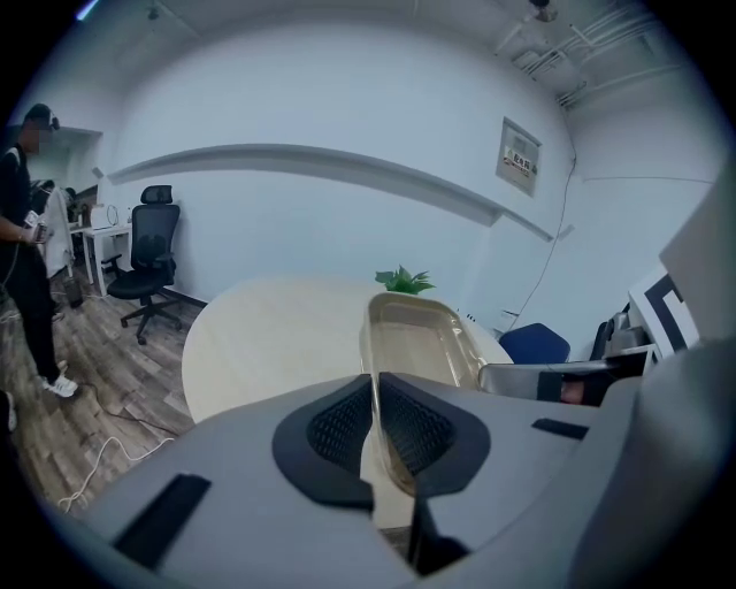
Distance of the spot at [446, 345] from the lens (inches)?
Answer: Looks like 6.8 inches.
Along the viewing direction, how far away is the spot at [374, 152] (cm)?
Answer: The camera is 90.2 centimetres from the spot at [374, 152].
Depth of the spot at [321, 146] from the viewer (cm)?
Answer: The camera is 87.5 centimetres from the spot at [321, 146].
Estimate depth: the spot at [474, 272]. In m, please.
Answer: The depth is 1.336 metres.
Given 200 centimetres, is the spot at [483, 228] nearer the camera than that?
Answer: Yes.
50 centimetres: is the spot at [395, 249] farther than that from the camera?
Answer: Yes.
